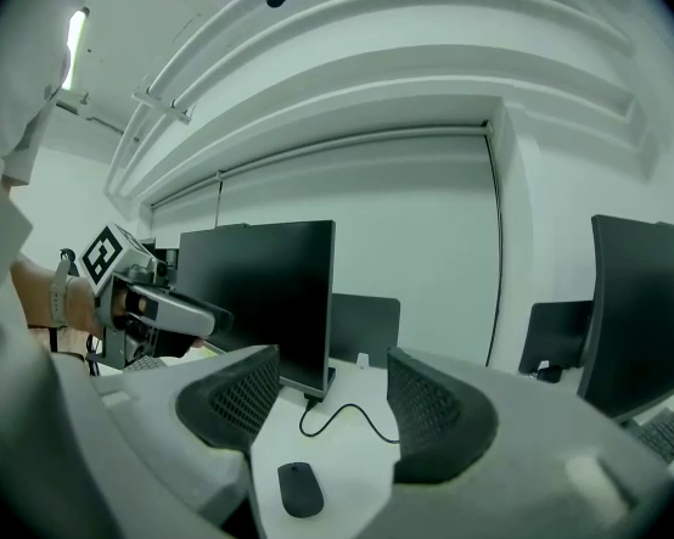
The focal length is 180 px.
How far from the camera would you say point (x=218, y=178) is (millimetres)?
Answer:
Approx. 1184mm.
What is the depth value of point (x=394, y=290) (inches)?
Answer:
Approx. 31.2in.
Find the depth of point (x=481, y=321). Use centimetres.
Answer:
Approx. 66.1cm.
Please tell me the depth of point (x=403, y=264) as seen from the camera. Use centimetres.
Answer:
Approx. 77.8cm.
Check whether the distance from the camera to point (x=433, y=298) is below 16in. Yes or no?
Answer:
No.
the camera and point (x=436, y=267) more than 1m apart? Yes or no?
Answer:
No.
